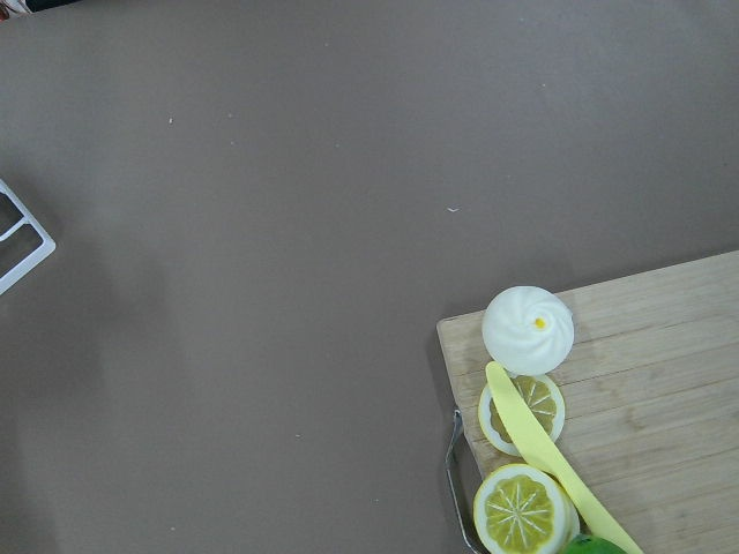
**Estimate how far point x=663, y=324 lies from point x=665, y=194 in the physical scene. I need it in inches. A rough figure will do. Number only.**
4

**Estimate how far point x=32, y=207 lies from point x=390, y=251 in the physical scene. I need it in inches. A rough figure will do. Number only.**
11

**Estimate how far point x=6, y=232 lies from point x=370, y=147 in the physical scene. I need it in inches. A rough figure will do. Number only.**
11

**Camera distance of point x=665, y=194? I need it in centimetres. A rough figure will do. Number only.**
42

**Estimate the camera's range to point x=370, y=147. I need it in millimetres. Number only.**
421

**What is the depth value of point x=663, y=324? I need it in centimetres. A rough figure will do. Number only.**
38

